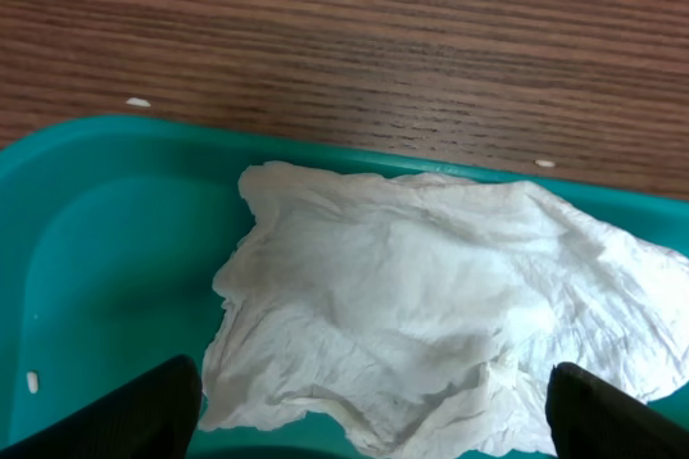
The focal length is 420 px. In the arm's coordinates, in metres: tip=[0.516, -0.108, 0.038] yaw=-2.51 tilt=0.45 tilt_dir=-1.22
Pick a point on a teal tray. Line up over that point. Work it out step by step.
Teal tray: at (108, 218)
Going straight down, the gripper lands at: (360, 346)
Offset right in the picture: about -0.073 m
Offset up in the picture: about 0.036 m
Picture right, in the arm's axes = (cos(yaw), sin(yaw)) = (cos(-2.51), sin(-2.51)) = (-0.807, -0.590)
Picture up, in the arm's axes = (-sin(yaw), cos(yaw)) = (0.590, -0.807)
Move = offset right * picture right + offset up * picture up = -0.073 * (-0.807, -0.590) + 0.036 * (0.590, -0.807) = (0.080, 0.014) m
Target = tip + move = (0.516, -0.108) + (0.080, 0.014) = (0.596, -0.094) m
Length of the move = sqrt(0.080^2 + 0.014^2) = 0.081 m
Lined up to begin with (within 0.02 m)? 0.081 >= 0.02, so no
